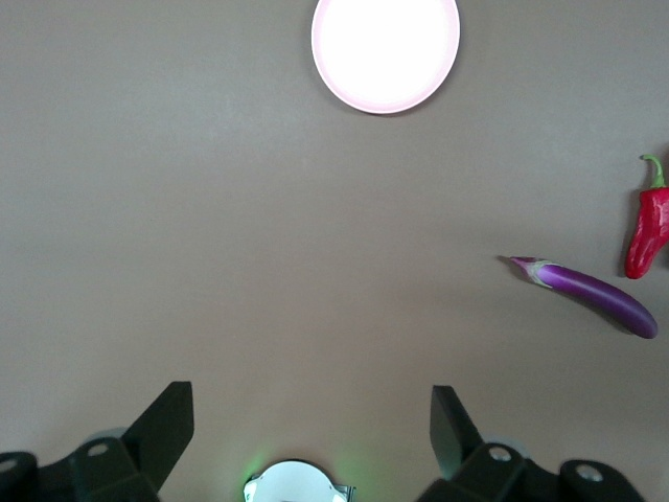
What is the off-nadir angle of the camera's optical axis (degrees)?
13 deg.

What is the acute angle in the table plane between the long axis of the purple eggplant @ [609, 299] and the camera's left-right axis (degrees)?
26 deg.

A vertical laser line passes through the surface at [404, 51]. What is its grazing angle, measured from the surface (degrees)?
87 deg.

